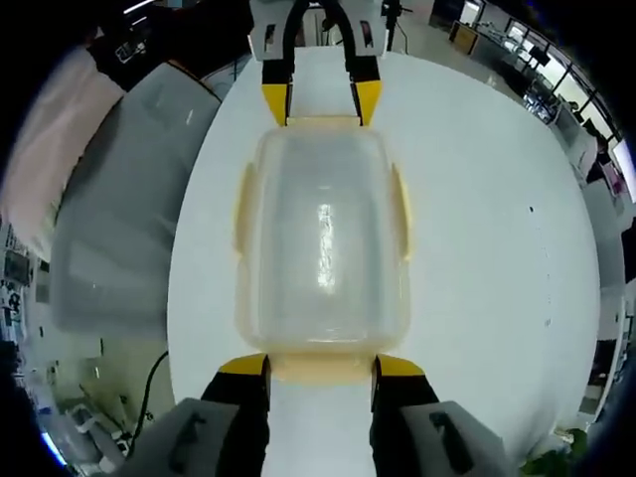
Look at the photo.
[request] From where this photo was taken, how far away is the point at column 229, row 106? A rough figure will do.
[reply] Roughly 29 cm from the viewpoint.
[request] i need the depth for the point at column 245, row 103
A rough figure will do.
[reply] I'd say 29 cm.
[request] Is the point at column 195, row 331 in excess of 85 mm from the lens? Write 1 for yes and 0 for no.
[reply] 1
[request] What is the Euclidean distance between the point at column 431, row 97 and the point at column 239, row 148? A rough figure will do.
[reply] About 38 cm.
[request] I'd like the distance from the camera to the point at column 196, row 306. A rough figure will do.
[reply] It's about 21 cm away.
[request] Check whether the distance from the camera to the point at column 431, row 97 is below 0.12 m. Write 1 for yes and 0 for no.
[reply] 0
